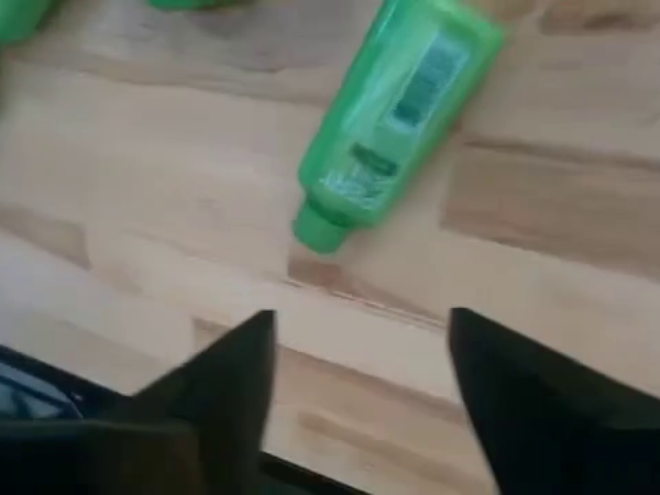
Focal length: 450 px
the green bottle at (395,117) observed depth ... 13.9 centimeters.
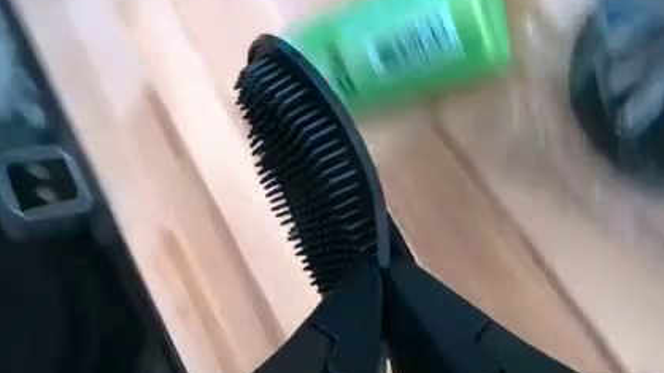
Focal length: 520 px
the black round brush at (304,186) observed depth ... 11.8 centimeters.
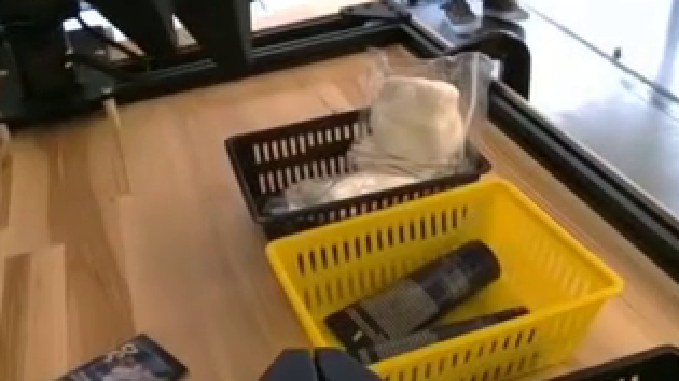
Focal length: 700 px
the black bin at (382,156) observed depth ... 48.9 centimeters.
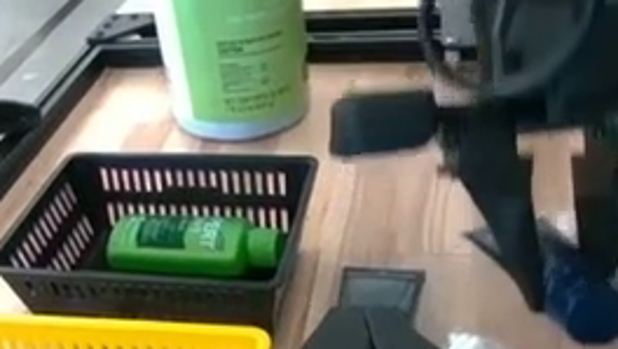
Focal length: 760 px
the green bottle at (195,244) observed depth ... 42.2 centimeters.
